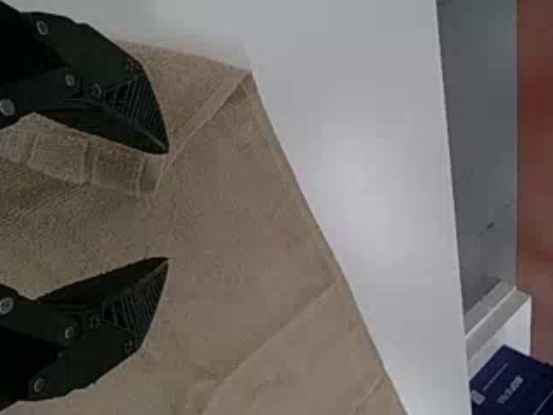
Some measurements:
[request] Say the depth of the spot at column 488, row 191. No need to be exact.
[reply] 198 cm
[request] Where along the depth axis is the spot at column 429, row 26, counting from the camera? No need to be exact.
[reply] 34 cm
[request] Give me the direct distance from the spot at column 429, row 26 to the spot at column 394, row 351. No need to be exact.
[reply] 37 cm
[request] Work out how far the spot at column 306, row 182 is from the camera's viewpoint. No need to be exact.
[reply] 31 cm
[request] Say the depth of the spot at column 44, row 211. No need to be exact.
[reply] 22 cm
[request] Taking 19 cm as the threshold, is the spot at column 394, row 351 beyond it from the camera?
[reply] yes
